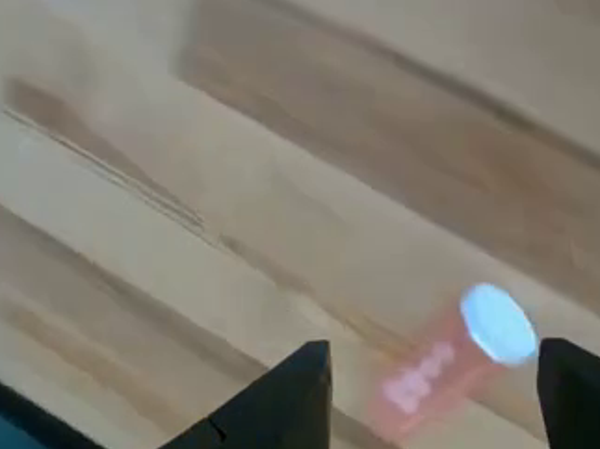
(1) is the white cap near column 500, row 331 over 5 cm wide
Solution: No
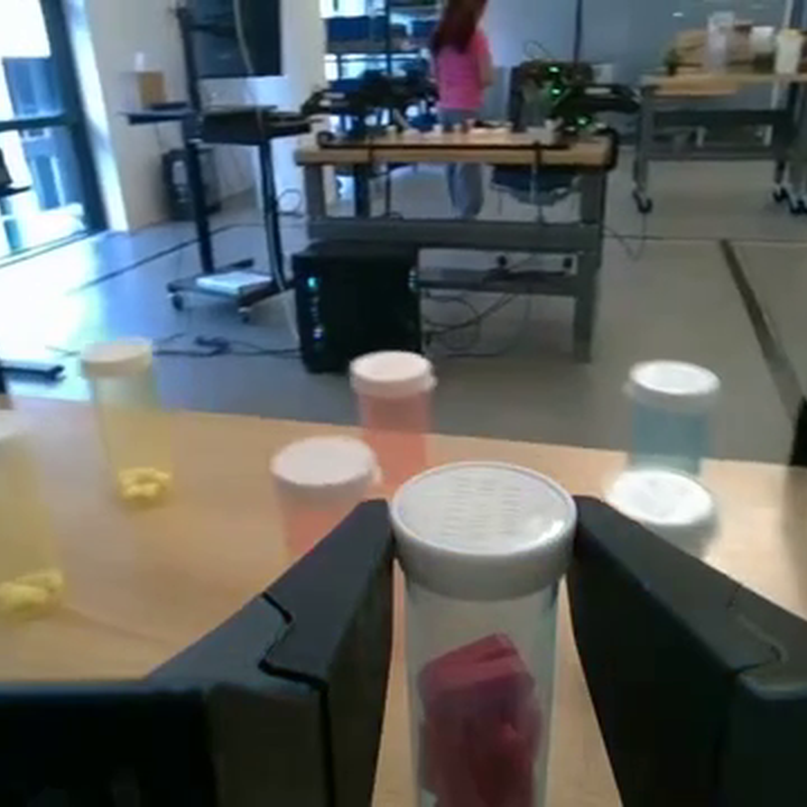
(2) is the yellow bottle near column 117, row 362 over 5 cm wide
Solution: No
